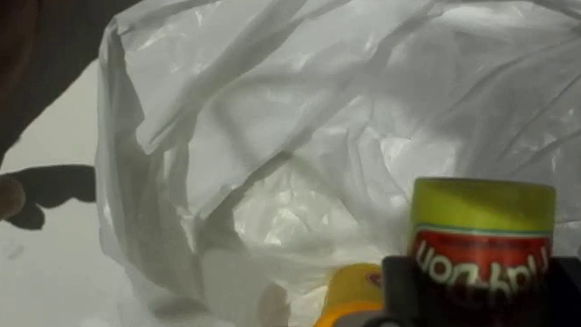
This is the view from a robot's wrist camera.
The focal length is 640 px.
Seen from the camera, the surface at (7, 153) lies at a depth of 32cm.
Seen from the camera, the surface at (52, 80) lies at a depth of 31cm.
Seen from the camera, the yellow-green Play-Doh tub located at (481, 207) lies at a depth of 15cm.
Seen from the camera, the surface at (448, 205) lies at a depth of 15cm.
Seen from the camera, the open white plastic bag located at (365, 59) lies at a depth of 26cm.
Seen from the camera, the surface at (409, 110) lies at a depth of 29cm.
The direct distance between the surface at (178, 200) and the open white plastic bag located at (365, 59) works out to 10cm.
The range from the camera to the surface at (364, 252) is 30cm.
